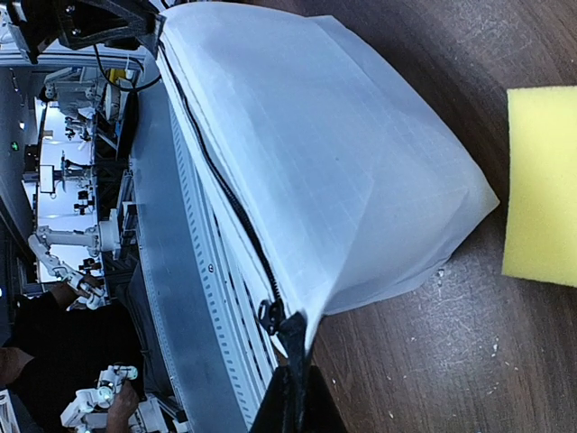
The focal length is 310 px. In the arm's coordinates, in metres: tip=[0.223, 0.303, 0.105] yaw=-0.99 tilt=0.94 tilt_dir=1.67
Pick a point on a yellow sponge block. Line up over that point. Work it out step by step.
Yellow sponge block: pixel (542, 225)
Going straight down, the gripper lands at: (428, 308)
Offset right in the image ≈ 0.061 m
Offset up in the image ≈ 0.050 m
Image right, in the arm's axes = (cos(yaw), sin(yaw)) = (cos(-0.99), sin(-0.99)) = (0.549, -0.836)
Image up, in the arm's axes = (-sin(yaw), cos(yaw)) = (0.836, 0.549)
Move = offset right × image right + offset up × image up = 0.061 × (0.549, -0.836) + 0.050 × (0.836, 0.549) = (0.075, -0.024) m
Target = tip + move = (0.223, 0.303) + (0.075, -0.024) = (0.298, 0.279) m
Length of the move = √(0.075² + (-0.024)²) = 0.079 m
Lined up already (within 0.02 m)? 0.079 ≥ 0.02, so no
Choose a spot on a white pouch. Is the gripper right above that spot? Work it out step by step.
White pouch: pixel (359, 191)
Going straight down, the gripper lands at: (428, 308)
Offset right in the image ≈ 0.016 m (measured parallel to the ground, though from here the point appears left of the landing spot)
Offset up in the image ≈ 0.061 m
Image right, in the arm's axes = (cos(yaw), sin(yaw)) = (cos(-0.99), sin(-0.99)) = (0.549, -0.836)
Image up, in the arm's axes = (-sin(yaw), cos(yaw)) = (0.836, 0.549)
Move = offset right × image right + offset up × image up = 0.016 × (0.549, -0.836) + 0.061 × (0.836, 0.549) = (0.060, 0.020) m
Target = tip + move = (0.223, 0.303) + (0.060, 0.020) = (0.283, 0.323) m
Length of the move = √(0.060² + 0.020²) = 0.063 m
Lined up (within 0.02 m)? 0.063 ≥ 0.02, so no
